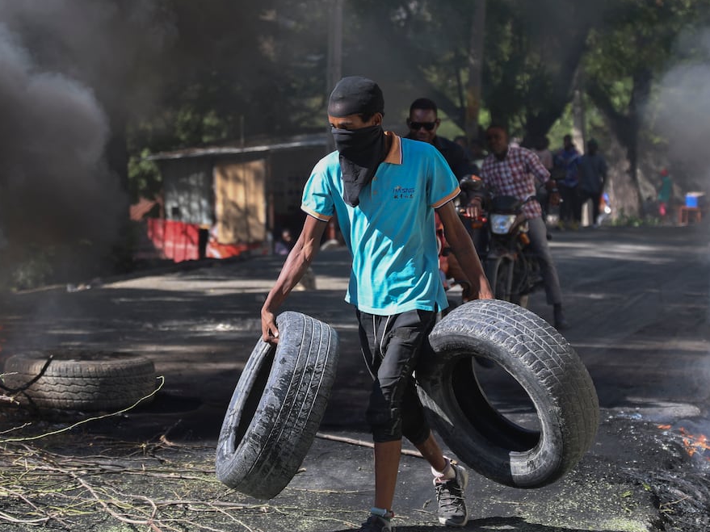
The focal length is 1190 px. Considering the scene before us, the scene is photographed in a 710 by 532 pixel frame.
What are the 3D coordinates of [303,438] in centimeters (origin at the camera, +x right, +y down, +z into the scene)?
(-19, 62, 429)

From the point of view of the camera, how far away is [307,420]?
429 centimetres

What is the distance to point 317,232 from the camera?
453 centimetres

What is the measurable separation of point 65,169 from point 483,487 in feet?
25.1

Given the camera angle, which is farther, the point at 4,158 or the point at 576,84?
the point at 576,84

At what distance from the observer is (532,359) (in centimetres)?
426

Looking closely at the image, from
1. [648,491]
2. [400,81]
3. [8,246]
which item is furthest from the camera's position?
[400,81]

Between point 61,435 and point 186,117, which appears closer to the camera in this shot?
point 61,435

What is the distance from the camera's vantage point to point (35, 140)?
37.5ft

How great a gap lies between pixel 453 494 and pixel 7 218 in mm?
7532

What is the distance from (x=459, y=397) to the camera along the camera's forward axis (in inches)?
190

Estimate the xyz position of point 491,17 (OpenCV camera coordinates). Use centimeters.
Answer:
(276, -503, 2385)

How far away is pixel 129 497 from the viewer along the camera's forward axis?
15.9ft

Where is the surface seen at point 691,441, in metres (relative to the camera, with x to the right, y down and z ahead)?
(1.76, 0.91, 6.17)

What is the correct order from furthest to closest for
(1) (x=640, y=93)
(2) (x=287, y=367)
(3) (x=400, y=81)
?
1. (1) (x=640, y=93)
2. (3) (x=400, y=81)
3. (2) (x=287, y=367)

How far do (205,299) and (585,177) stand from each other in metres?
13.5

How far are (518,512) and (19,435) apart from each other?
2.73 metres

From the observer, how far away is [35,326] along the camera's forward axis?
10.3 metres

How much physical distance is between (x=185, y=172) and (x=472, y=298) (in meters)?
22.9

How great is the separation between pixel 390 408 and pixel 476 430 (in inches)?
18.6

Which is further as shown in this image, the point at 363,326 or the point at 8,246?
the point at 8,246

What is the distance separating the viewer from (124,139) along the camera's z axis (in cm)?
1696

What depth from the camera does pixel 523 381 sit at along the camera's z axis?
4.29 m
